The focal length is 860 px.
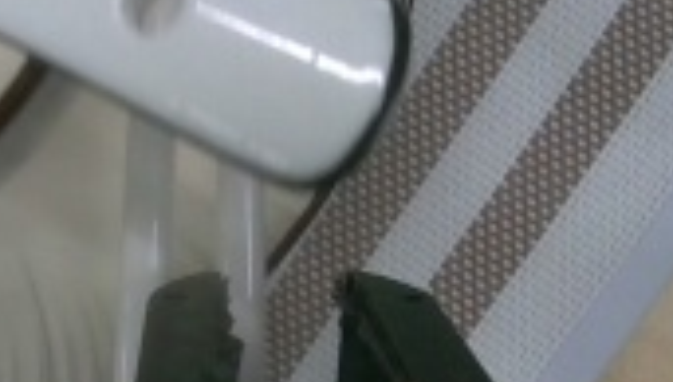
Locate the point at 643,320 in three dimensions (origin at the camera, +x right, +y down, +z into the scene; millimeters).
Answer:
(60, 27, 180)

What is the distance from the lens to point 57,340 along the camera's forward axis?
132 mm

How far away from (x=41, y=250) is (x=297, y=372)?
51mm

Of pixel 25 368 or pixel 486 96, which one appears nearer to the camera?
pixel 25 368

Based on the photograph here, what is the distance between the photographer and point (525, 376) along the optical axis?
0.527 feet

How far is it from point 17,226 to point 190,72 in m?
0.083

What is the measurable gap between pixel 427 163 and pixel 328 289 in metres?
0.029

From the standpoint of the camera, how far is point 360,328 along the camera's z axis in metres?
0.095

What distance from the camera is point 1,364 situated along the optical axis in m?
0.131

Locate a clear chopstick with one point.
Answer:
(245, 230)

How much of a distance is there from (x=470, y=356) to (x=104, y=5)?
0.158ft

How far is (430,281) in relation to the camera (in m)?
0.160

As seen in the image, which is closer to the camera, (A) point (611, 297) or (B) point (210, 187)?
(B) point (210, 187)

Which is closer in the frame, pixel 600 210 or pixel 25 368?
pixel 25 368

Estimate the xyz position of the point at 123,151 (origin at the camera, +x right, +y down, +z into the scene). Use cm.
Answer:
(-3.5, -0.6, 13.7)

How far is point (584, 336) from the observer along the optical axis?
16.2 cm

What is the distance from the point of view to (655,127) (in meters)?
0.165

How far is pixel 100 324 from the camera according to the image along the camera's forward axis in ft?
0.420
